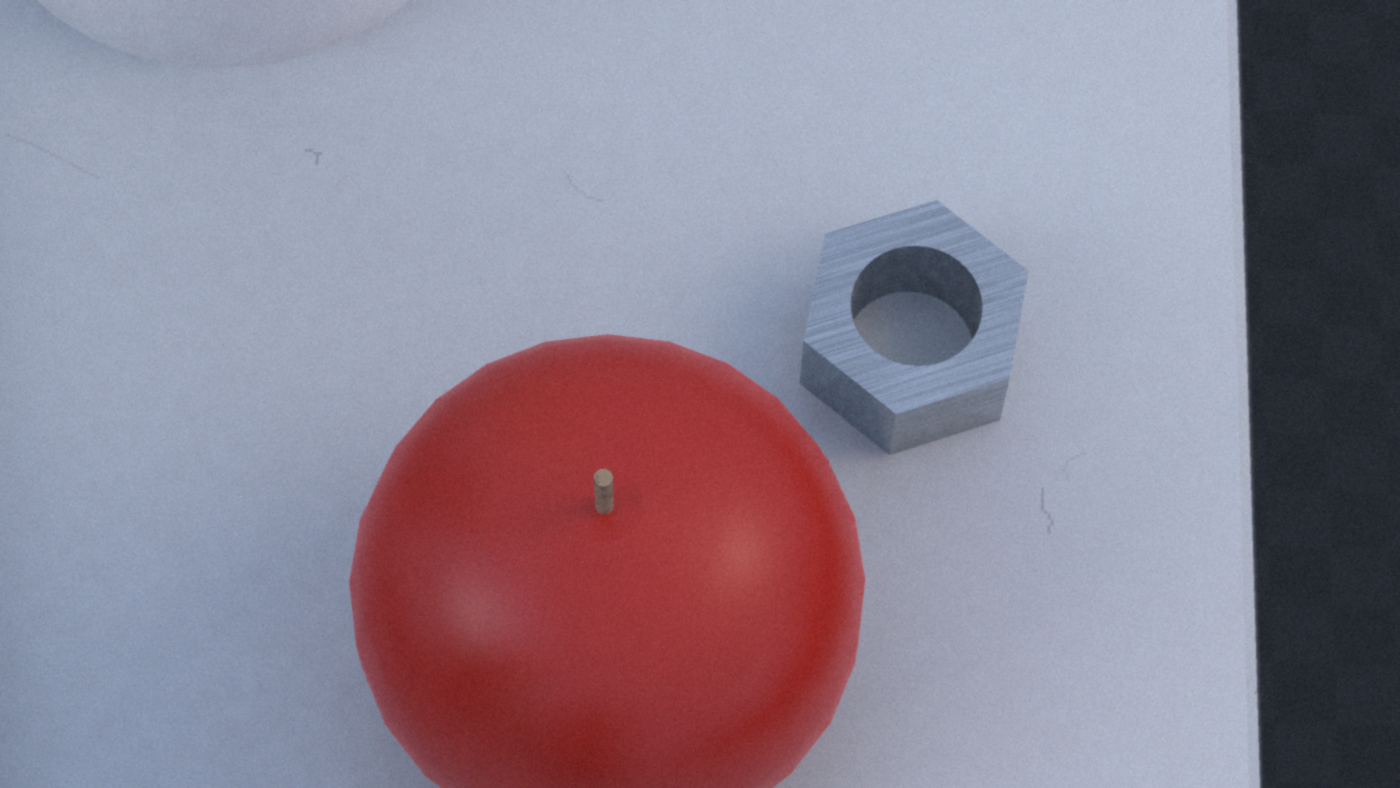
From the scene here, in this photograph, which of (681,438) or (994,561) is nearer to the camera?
(681,438)

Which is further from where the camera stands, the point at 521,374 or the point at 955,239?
the point at 955,239

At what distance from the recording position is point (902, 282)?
55.9 cm

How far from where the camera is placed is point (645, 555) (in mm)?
472

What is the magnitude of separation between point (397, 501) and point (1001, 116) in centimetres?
14.0

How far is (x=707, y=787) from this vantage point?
0.484 m

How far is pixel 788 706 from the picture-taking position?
1.587 feet

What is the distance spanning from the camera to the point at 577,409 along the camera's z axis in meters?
0.482

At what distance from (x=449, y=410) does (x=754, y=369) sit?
78 millimetres

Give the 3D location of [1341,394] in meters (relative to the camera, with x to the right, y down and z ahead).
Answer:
(0.221, 0.000, 1.214)

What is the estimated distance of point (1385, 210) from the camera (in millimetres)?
1242

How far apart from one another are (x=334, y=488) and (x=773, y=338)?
0.240 ft

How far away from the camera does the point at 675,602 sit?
0.472 m

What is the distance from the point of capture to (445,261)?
1.848 feet

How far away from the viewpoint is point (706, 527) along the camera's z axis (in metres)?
0.475

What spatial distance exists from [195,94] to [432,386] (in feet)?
0.215

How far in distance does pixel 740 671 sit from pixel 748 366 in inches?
3.58

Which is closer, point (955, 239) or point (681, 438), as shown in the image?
point (681, 438)

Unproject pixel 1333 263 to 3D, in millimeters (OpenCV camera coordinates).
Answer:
(222, -46, 1233)

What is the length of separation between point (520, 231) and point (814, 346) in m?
0.056

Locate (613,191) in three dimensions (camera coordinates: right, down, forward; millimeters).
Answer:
(-14, -33, 568)
